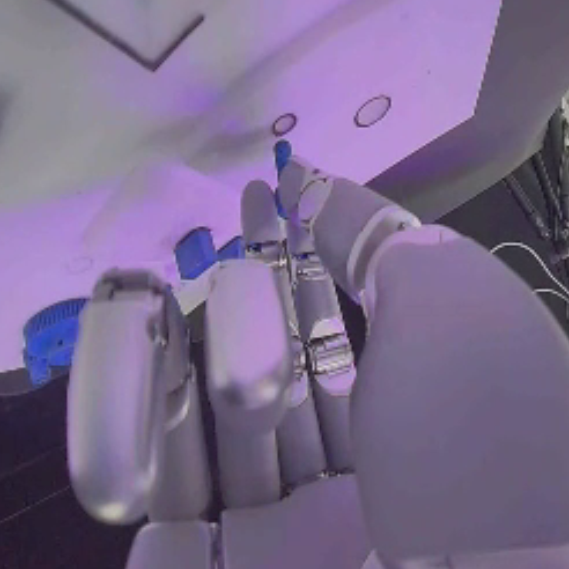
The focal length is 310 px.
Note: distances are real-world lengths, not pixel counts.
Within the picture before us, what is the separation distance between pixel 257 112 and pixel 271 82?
0.57 inches

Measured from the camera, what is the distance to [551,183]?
0.49 m

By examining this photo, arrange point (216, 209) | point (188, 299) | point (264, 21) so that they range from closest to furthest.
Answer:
1. point (264, 21)
2. point (216, 209)
3. point (188, 299)

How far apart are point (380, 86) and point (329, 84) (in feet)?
0.11

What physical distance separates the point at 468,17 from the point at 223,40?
115mm

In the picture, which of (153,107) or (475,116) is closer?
(153,107)

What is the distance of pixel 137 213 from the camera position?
151mm

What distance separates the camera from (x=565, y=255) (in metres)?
0.47

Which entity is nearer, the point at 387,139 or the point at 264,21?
the point at 264,21

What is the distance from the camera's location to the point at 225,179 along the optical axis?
0.16 meters

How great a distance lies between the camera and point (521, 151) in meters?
0.39

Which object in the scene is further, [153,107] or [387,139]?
[387,139]

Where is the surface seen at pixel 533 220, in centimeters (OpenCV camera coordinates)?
(51.9, -11.4, 51.1)

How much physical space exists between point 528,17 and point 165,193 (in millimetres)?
214

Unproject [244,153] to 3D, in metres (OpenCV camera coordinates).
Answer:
(-0.021, -0.049, 0.148)

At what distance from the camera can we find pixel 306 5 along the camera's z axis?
8.8cm

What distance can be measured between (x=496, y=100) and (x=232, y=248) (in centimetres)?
23.4

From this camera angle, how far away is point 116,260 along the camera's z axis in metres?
0.18

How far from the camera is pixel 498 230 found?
0.55 m

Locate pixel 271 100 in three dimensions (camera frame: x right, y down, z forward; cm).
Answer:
(-0.8, -6.0, 12.3)

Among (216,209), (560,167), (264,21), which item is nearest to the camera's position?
(264,21)

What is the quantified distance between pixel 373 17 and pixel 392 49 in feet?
0.08

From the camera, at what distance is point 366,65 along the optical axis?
124mm
